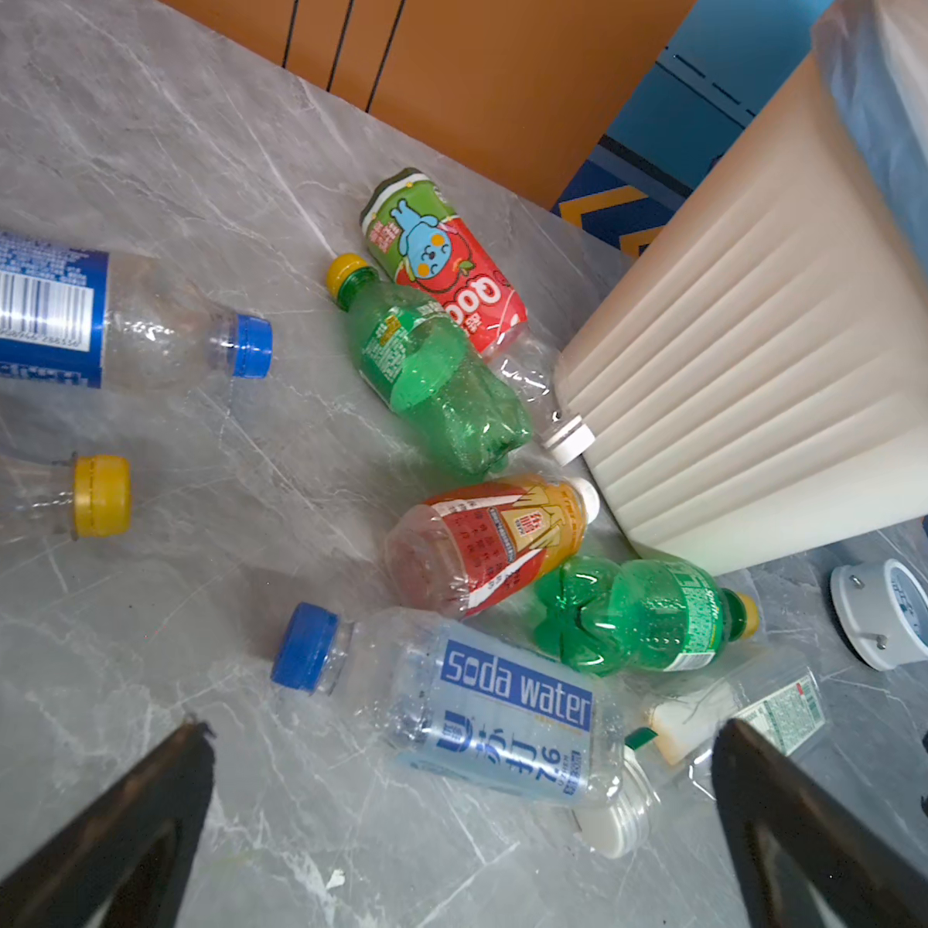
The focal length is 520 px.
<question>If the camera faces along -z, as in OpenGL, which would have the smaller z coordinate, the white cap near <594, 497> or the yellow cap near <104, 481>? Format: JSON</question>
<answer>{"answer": "the white cap"}</answer>
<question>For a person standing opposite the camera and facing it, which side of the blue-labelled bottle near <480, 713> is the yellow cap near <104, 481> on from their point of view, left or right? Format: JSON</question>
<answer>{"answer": "right"}</answer>
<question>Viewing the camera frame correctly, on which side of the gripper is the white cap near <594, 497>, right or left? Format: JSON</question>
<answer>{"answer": "right"}</answer>
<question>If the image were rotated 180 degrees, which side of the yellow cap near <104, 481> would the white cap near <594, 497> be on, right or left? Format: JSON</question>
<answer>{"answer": "left"}</answer>
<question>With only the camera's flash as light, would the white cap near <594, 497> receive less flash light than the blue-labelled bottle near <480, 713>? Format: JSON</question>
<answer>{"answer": "yes"}</answer>
